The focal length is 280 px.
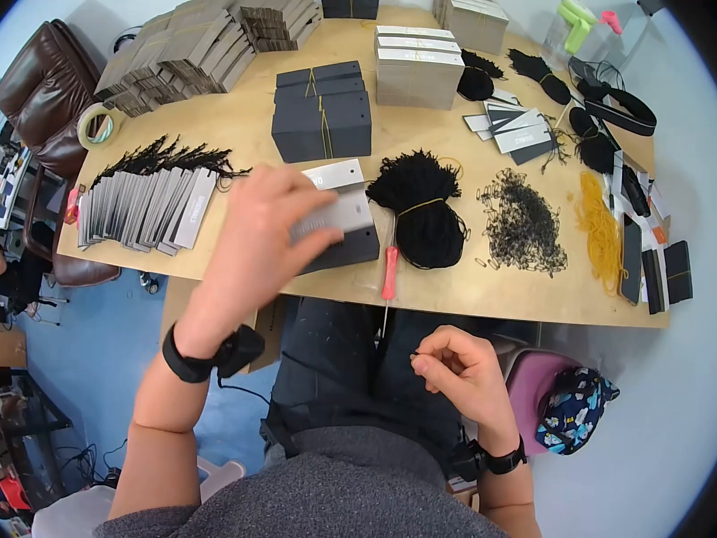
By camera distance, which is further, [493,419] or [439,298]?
[439,298]

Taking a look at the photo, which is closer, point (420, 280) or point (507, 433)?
point (507, 433)

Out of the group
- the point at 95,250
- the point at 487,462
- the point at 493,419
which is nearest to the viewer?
the point at 493,419

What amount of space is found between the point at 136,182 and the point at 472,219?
1.794 ft

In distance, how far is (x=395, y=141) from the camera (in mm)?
378

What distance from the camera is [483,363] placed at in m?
0.23

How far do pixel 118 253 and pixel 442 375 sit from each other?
53.5 cm

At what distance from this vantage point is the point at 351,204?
0.814ft

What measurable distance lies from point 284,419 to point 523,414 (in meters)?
0.58

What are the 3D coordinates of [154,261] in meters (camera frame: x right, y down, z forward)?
(-0.322, -0.014, 0.350)

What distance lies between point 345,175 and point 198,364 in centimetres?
23.5

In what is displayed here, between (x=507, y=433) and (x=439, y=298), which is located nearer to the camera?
(x=507, y=433)

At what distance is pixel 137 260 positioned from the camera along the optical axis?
34.8 cm

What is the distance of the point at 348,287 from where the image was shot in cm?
33.5

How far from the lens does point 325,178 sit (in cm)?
28.1

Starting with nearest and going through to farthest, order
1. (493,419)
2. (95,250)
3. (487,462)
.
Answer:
(493,419), (487,462), (95,250)

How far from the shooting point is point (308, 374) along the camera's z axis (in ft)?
1.48

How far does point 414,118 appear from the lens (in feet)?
1.27

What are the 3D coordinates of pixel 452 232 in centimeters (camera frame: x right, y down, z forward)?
(11.3, -4.3, 31.5)

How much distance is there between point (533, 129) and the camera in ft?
1.19

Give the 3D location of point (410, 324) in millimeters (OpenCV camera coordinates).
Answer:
(106, 112, 544)

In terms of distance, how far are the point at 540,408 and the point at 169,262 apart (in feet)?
2.77

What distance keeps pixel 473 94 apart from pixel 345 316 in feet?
1.61
